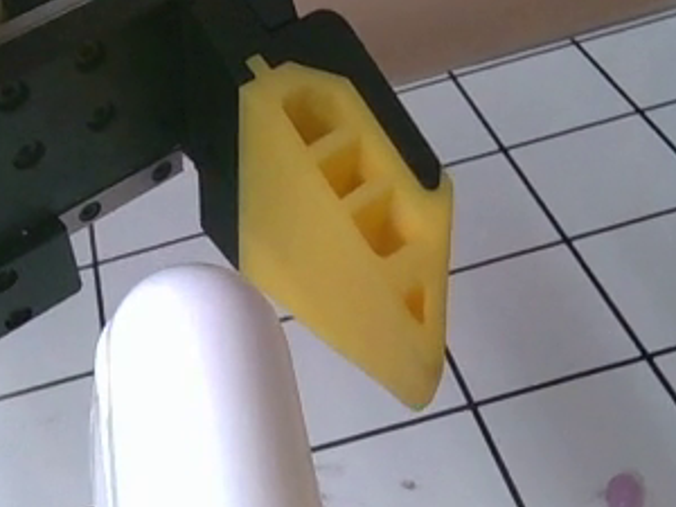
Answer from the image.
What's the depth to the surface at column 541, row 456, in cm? 47.4 centimetres
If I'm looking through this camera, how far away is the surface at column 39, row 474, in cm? 49.4 centimetres
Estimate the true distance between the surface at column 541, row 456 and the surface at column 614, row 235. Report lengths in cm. 17.2 centimetres
